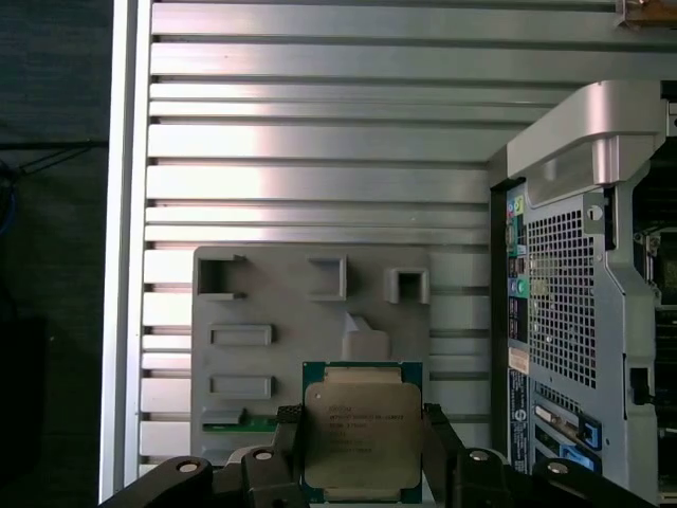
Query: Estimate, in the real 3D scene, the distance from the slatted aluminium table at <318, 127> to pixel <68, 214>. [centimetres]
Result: ~114.1 cm
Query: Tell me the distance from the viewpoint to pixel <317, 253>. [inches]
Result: ~13.9 in
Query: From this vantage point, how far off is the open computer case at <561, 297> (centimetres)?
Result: ~29.2 cm
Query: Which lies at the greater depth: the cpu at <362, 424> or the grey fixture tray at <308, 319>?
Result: the grey fixture tray
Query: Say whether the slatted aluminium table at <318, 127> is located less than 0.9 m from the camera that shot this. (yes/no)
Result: yes
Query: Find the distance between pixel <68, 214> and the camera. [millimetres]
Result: ~1233 mm
